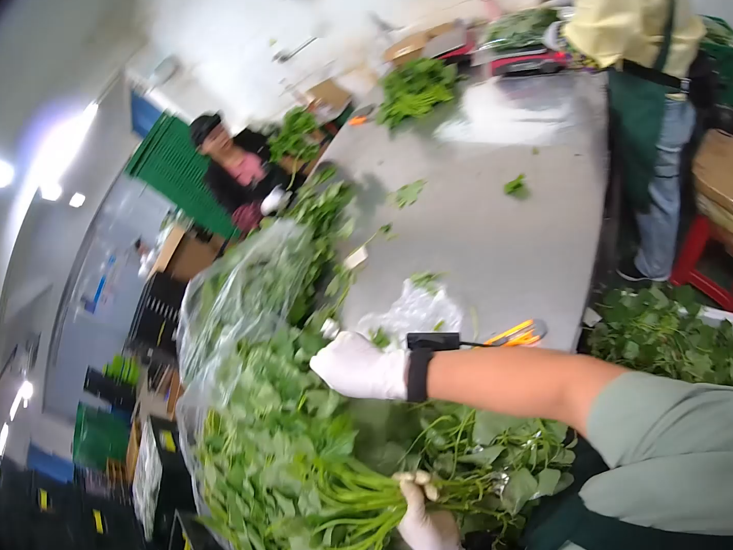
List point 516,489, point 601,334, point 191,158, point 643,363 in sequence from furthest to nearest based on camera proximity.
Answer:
point 191,158, point 601,334, point 643,363, point 516,489

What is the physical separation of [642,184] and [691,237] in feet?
1.812

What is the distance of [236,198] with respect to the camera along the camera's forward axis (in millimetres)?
1401

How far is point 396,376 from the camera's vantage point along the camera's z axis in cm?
34.1

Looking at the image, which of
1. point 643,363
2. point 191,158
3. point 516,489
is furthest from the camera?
point 191,158

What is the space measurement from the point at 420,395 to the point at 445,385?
32mm

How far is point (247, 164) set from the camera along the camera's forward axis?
4.696ft

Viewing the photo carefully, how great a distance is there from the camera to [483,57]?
896 mm

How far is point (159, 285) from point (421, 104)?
2.152 meters

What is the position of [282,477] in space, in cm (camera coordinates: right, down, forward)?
(-16.1, 35.7, 46.7)

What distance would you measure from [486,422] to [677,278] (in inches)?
48.41

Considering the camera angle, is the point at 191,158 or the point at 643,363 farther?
the point at 191,158

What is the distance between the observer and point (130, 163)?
1727 millimetres

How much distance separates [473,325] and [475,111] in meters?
0.771

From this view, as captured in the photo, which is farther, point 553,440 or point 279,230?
point 279,230

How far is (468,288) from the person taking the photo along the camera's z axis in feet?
2.038

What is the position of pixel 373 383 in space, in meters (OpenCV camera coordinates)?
(0.007, 0.125, 0.354)

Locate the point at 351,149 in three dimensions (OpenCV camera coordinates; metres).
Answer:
(-0.077, -0.561, 1.348)

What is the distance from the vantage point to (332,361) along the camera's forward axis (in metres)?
0.388

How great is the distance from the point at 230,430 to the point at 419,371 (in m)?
0.492

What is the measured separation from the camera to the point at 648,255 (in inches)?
34.57

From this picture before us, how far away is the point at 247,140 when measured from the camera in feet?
4.842
